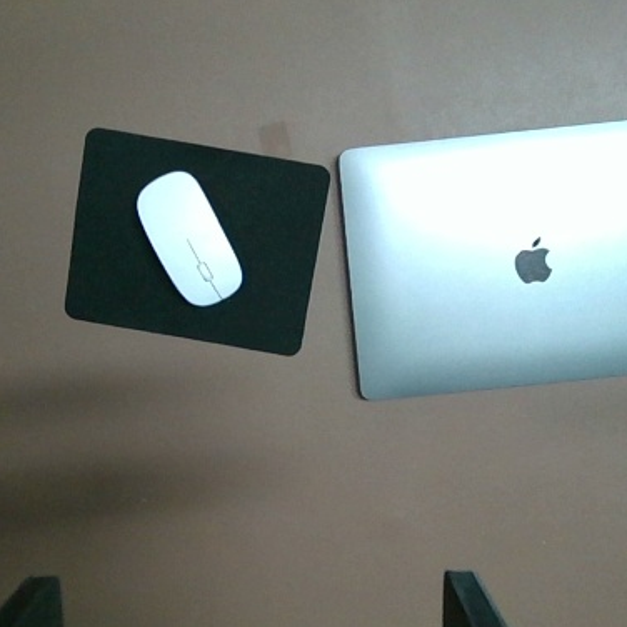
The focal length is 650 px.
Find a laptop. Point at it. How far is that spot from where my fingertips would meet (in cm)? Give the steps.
Where the fingertips would meet: pixel (256, 588), depth ≈ 16.4 cm
Laptop: pixel (527, 257), depth ≈ 54.0 cm
Forward = object depth - fingertip depth = 54.0 - 16.4 = 37.6 cm
Right of the fingertips ≈ 20.3 cm
Down from the fingertips ≈ -13.5 cm
Straight-line distance = √(forward² + right² + down²) = √(37.6² + 20.3² + (-13.5)²) = 44.8 cm
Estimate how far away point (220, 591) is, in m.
0.594
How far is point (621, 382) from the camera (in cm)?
55.9
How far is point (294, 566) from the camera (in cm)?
58.9
